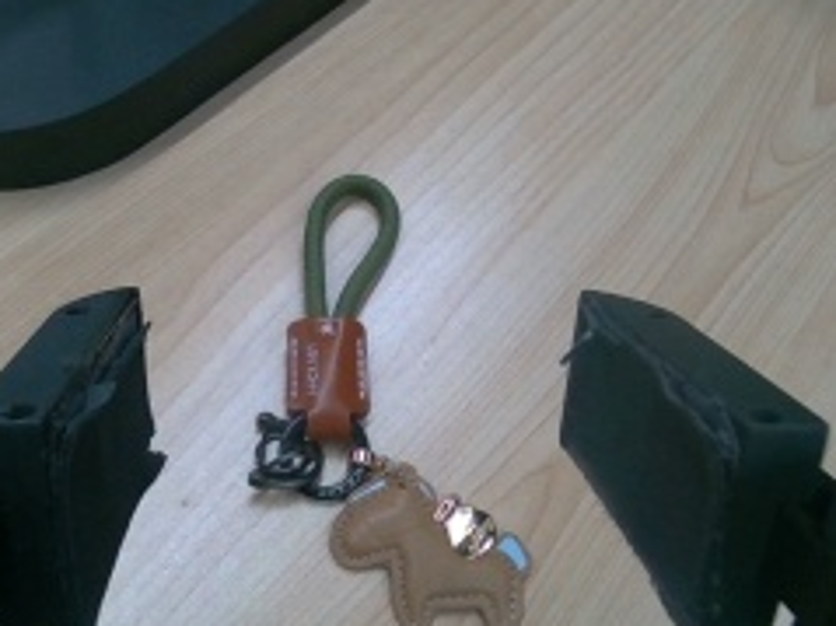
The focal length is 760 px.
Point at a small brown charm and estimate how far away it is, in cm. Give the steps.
Location: (407, 529)
Edge pixels: (348, 501), (518, 624)
Size in pixels = √((518 - 348)² + (624 - 501)²) = 210 px
True size ≈ 5.8 cm
Distance from the camera = focal length × true size / size in pixels = 760 × 5.8 / 210 = 21.0 cm
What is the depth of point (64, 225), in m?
0.269
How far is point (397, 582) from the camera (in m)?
0.214
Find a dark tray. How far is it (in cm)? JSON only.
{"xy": [5, 54], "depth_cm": 30.7}
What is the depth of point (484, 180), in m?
0.285
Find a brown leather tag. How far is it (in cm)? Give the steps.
Location: (330, 396)
Edge pixels: (328, 319), (328, 438)
Size in pixels = 438 - 319 = 119 px
True size ≈ 3.8 cm
Distance from the camera = focal length × true size / size in pixels = 760 × 3.8 / 119 = 24.3 cm
